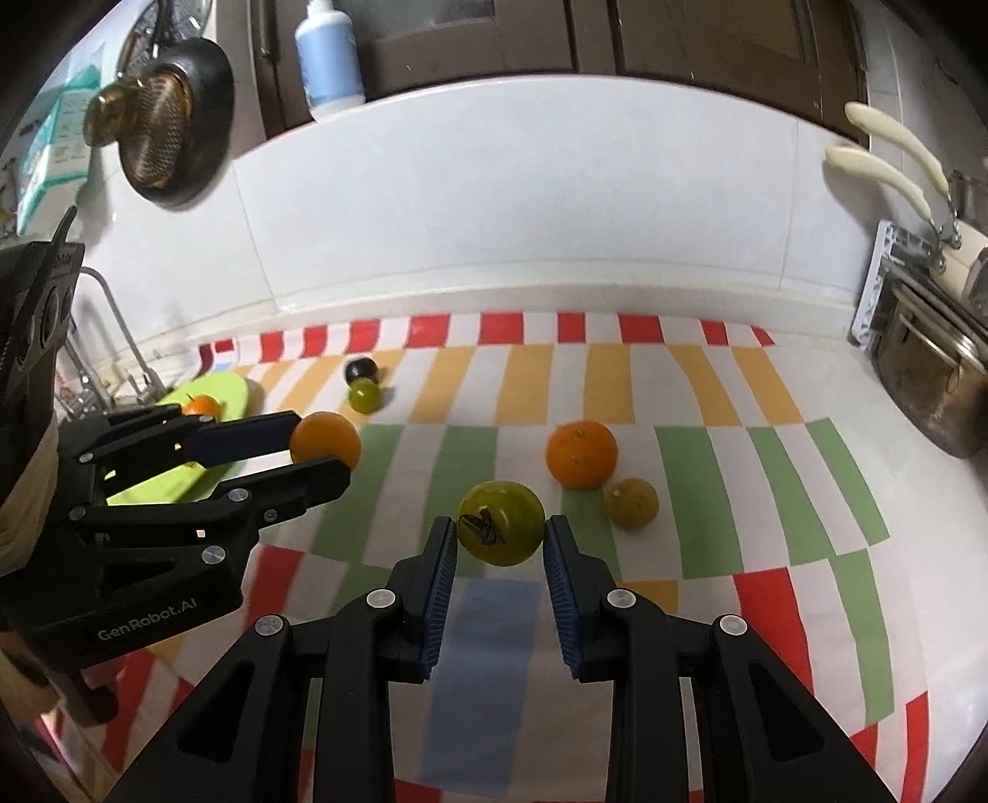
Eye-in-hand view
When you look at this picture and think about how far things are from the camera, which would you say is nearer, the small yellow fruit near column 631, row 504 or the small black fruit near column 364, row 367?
The small yellow fruit is closer to the camera.
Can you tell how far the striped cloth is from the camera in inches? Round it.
7 in from the camera.
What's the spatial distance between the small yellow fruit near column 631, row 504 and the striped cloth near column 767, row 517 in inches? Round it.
About 4 in apart.
